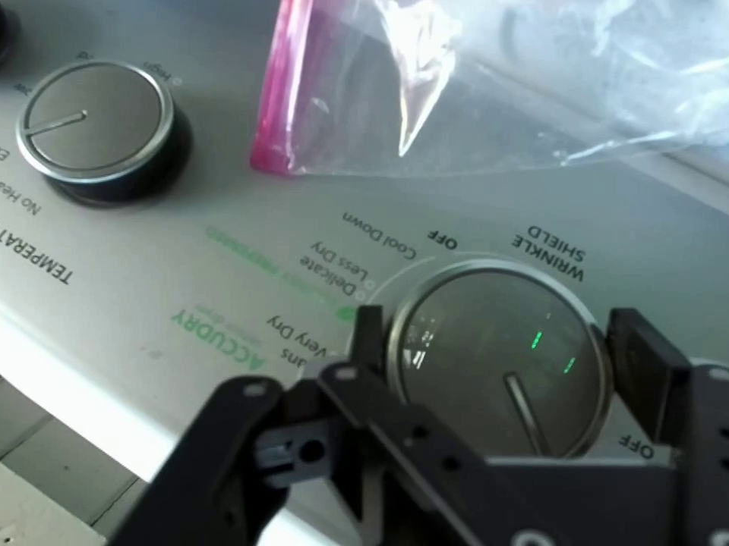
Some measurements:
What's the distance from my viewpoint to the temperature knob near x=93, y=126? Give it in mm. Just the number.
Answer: 186
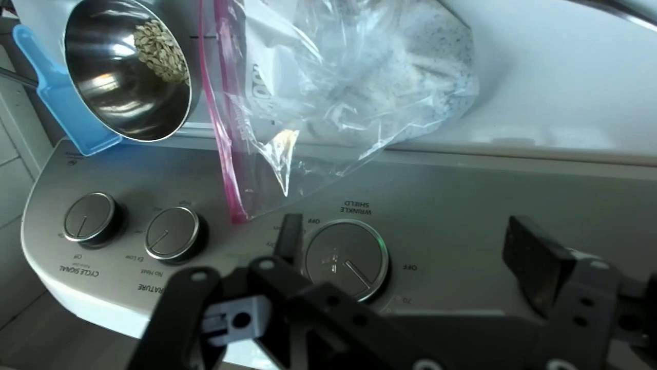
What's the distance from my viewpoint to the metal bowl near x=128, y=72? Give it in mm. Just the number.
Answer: 345
